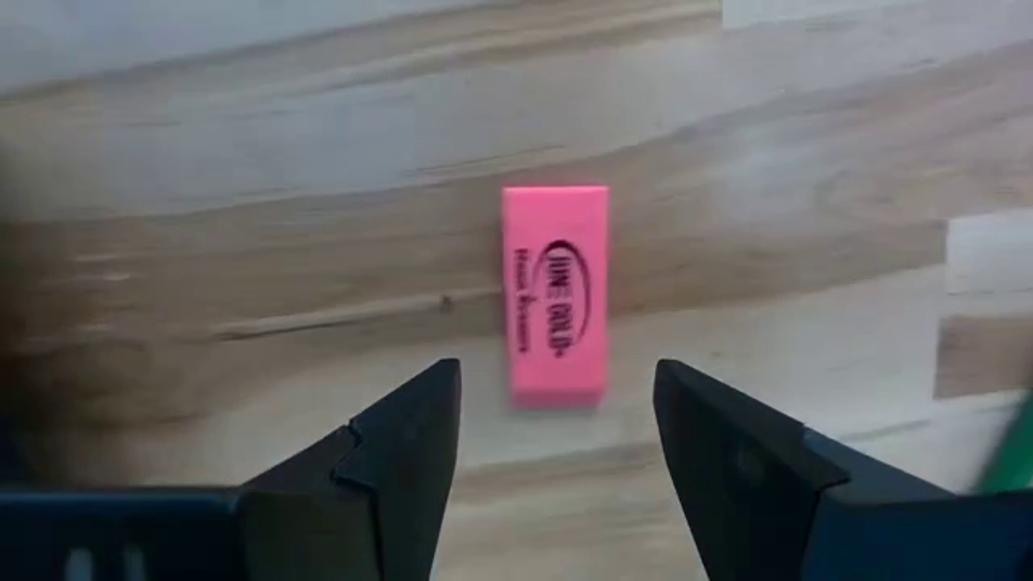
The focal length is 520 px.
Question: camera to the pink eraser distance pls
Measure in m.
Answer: 0.108 meters

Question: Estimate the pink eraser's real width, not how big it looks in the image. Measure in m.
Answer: 0.021 meters

